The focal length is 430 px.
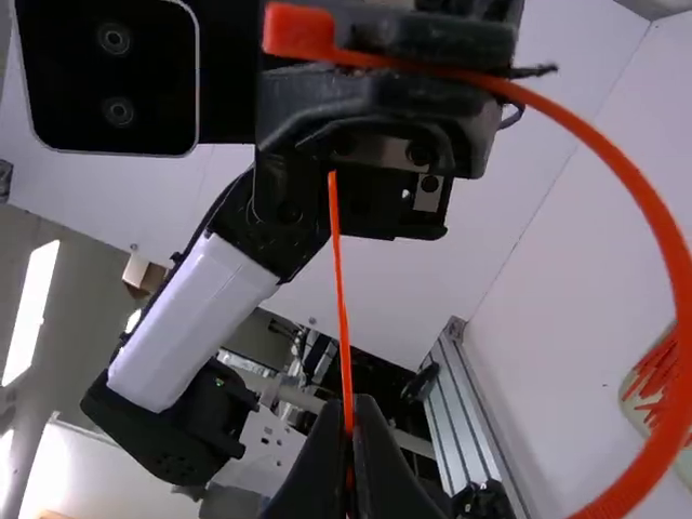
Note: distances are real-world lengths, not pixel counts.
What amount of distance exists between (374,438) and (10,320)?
383.0 cm

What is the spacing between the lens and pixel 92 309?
348.8cm

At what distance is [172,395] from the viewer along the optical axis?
0.33 meters

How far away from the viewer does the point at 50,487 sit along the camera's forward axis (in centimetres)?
360.4

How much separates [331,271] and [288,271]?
61.7 centimetres

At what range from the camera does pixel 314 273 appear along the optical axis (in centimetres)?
86.7

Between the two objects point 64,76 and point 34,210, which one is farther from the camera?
point 34,210

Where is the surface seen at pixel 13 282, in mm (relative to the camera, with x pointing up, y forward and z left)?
(-127, 2927, 2329)

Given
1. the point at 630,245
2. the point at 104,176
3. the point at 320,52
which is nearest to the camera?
the point at 320,52

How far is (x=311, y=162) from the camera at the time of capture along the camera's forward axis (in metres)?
0.13

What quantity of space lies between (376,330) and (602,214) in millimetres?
474

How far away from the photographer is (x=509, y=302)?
768mm

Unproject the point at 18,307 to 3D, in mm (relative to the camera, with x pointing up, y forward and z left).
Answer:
(-315, 3062, 2398)

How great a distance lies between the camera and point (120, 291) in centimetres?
349.1

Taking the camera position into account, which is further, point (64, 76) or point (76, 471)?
point (76, 471)

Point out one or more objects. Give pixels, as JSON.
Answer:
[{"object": "tie", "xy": [589, 134]}]

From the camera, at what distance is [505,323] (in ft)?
2.46

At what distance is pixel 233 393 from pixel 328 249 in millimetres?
490
